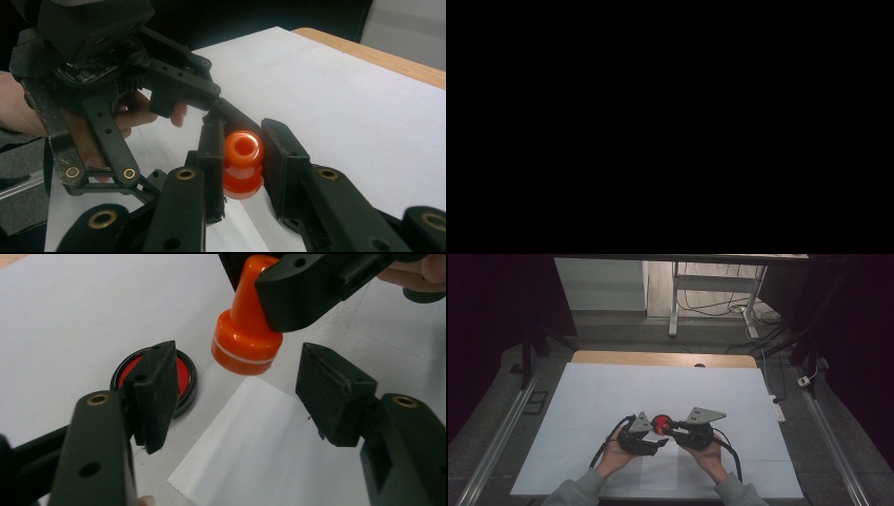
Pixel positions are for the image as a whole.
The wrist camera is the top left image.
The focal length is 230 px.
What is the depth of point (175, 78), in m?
0.138
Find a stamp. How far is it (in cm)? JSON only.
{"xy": [242, 162], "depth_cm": 9.3}
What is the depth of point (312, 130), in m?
0.278
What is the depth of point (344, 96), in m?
0.323
